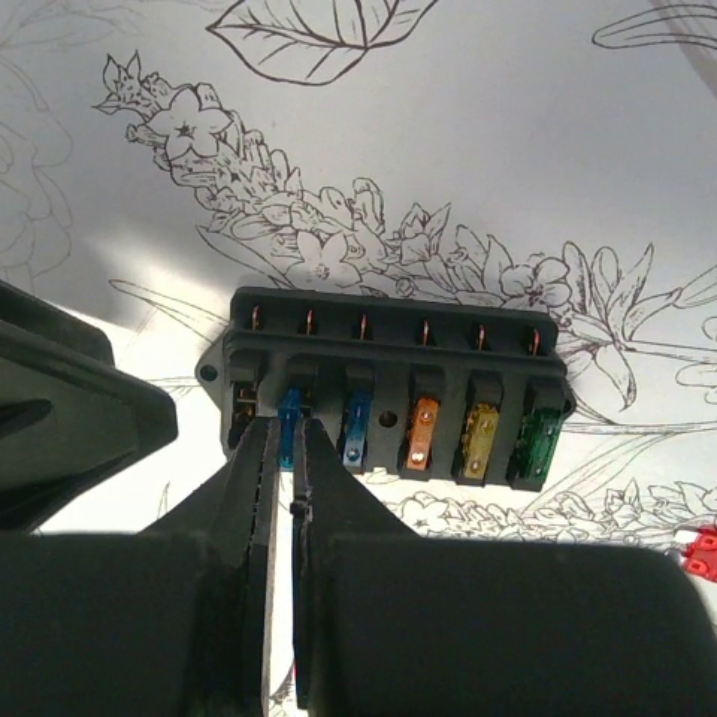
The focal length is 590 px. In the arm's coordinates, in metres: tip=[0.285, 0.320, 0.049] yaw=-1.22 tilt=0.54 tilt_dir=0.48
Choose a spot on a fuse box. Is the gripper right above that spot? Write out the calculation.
Fuse box: at (429, 389)
Going straight down, the gripper lands at: (276, 411)
Error right in the picture ≈ 0.039 m
Error up in the picture ≈ 0.011 m
Picture right, in the arm's axes = (cos(yaw), sin(yaw)) = (cos(-1.22), sin(-1.22)) = (0.344, -0.939)
Picture up, in the arm's axes = (-sin(yaw), cos(yaw)) = (0.939, 0.344)
Move = error right · picture right + error up · picture up = 0.039 · (0.344, -0.939) + 0.011 · (0.939, 0.344) = (0.024, -0.033) m
New position = tip + move = (0.285, 0.320) + (0.024, -0.033) = (0.309, 0.287) m
Distance to move = √(0.024² + (-0.033)²) = 0.041 m
Lined up (within 0.02 m)? 0.041 ≥ 0.02, so no
